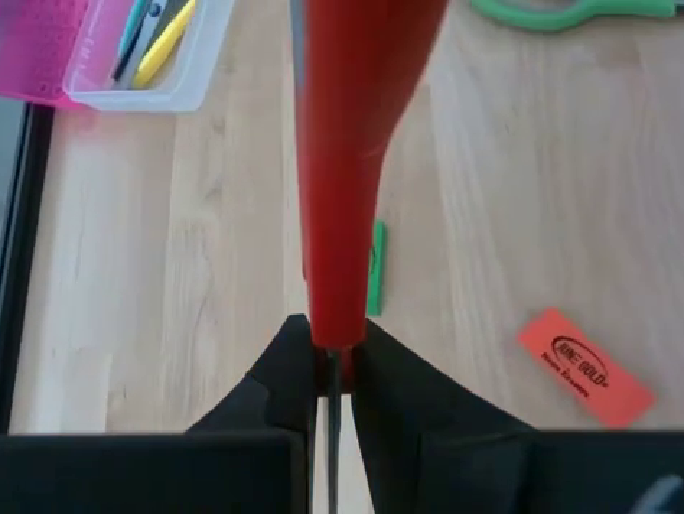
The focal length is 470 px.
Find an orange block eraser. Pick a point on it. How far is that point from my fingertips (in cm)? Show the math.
Where the fingertips would meet: pixel (334, 340), depth ≈ 11.0 cm
Orange block eraser: pixel (606, 389), depth ≈ 18.4 cm
Ahead = object depth - fingertip depth = 18.4 - 11.0 = 7.4 cm
Right of the fingertips ≈ 11.6 cm
Down from the fingertips ≈ 3.3 cm
Distance = sqrt(ahead^2 + right^2 + down^2) = sqrt(7.4^2 + 11.6^2 + 3.3^2) = 14.1 cm
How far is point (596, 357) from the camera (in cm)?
18.8
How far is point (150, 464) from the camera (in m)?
0.036
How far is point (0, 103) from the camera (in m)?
2.307
